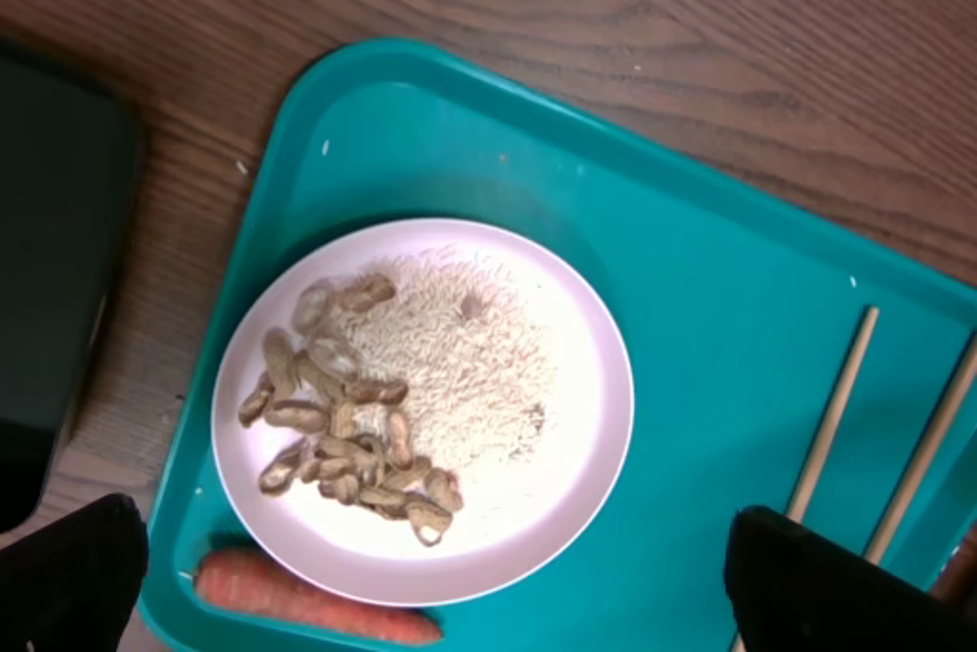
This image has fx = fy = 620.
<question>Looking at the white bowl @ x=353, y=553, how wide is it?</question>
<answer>Around 18.5 centimeters.</answer>
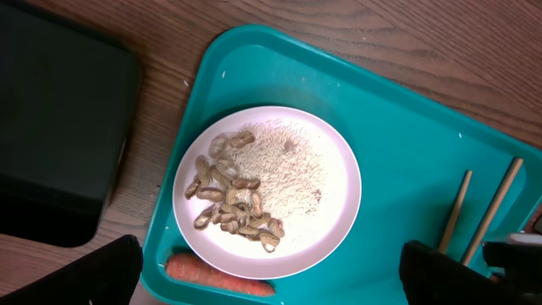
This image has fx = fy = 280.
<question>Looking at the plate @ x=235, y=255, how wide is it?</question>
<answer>Around 18.6 centimeters.</answer>
